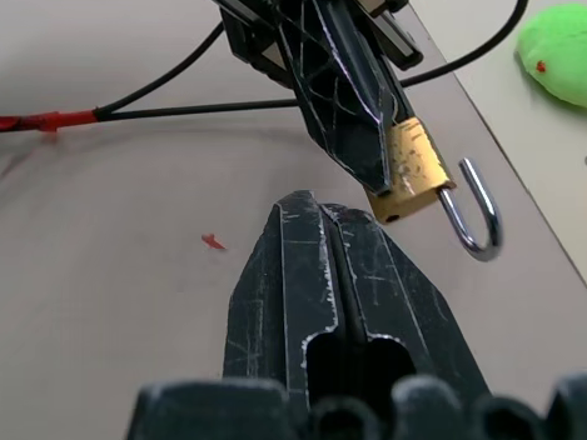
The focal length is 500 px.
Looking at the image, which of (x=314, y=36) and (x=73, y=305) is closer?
(x=314, y=36)

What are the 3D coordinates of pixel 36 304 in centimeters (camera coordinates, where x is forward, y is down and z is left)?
(25.1, 4.3, 13.1)

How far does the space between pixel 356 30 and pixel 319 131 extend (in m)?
0.033

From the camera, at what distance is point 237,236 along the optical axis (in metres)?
0.284

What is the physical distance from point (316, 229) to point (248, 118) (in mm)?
260

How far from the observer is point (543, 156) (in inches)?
13.29

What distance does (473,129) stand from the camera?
1.132 ft

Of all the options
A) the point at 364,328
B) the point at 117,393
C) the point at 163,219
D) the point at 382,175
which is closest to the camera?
the point at 364,328

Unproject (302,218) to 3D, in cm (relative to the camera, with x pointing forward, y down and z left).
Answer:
(7.9, 0.0, -0.1)

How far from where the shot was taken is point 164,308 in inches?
10.19

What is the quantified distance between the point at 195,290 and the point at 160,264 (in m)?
0.025

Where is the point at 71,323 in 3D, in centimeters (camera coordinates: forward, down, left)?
(24.9, 5.2, 11.1)

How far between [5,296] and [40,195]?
0.201 feet

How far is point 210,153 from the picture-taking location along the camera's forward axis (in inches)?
12.17

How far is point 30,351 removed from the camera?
0.787ft

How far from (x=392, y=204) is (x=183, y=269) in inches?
6.54

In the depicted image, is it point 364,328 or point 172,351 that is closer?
point 364,328

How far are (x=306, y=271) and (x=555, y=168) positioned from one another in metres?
0.319

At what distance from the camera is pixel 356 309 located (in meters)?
0.067

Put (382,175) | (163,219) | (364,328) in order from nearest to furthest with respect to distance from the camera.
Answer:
(364,328) < (382,175) < (163,219)

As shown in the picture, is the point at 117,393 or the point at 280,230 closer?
the point at 280,230

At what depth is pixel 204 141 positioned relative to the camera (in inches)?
12.31

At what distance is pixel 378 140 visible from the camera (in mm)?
134
